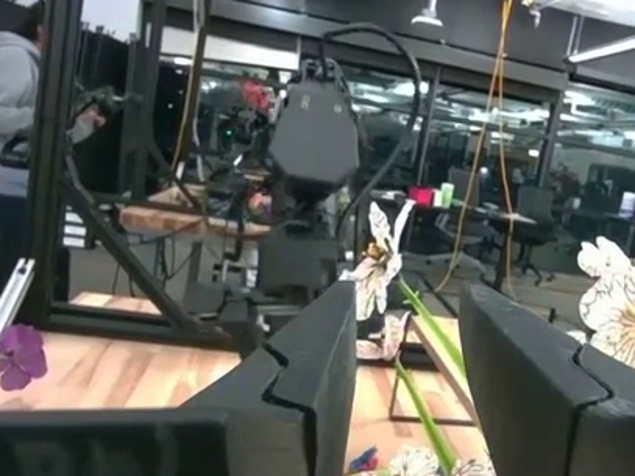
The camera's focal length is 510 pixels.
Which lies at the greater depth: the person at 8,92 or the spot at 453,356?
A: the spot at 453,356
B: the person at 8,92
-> B: the person at 8,92
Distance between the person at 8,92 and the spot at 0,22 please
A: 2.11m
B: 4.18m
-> A: 2.11m
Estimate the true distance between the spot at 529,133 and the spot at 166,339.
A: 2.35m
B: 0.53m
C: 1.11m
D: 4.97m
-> D: 4.97m
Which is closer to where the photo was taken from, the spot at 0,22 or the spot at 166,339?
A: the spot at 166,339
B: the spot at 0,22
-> A: the spot at 166,339
